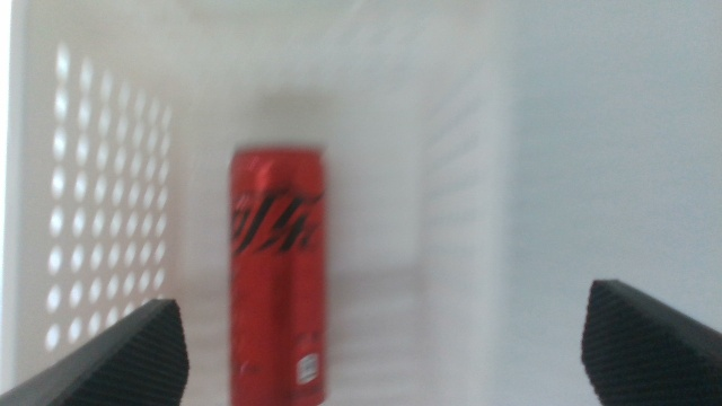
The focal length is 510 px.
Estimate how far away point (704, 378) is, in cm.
7.9
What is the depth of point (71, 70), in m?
0.213
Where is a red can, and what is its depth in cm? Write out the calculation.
Pixel: (276, 276)
Endpoints: (230, 276), (325, 276)
Apparent span = 325 − 230 = 95 px
Real span ≈ 4.9 cm
Distance from the camera = focal length × real span / apparent span = 510 × 4.9 / 95 = 26.3 cm
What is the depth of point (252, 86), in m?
0.315
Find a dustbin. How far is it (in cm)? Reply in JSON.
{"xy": [91, 227], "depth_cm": 22.7}
